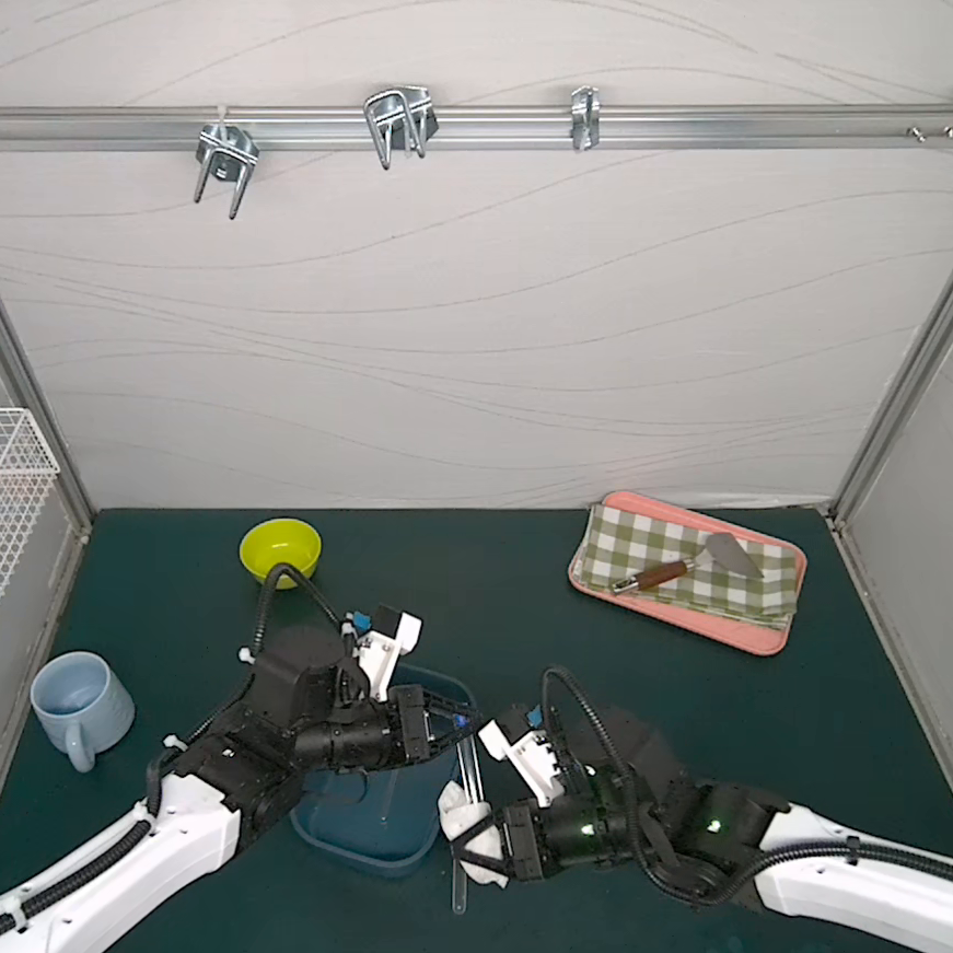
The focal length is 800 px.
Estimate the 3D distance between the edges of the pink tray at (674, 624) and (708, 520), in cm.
18.5
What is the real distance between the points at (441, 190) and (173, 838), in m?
0.725
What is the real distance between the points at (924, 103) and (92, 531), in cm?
118.6
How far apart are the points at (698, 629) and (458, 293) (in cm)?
54.7
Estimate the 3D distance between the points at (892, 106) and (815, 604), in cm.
60.5
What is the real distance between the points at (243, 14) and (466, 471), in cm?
62.0
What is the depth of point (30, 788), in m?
0.949
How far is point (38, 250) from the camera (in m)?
0.954
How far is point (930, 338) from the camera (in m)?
1.020
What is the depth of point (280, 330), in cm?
104.3
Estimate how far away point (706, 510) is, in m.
1.262
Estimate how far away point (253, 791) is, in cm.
58.3
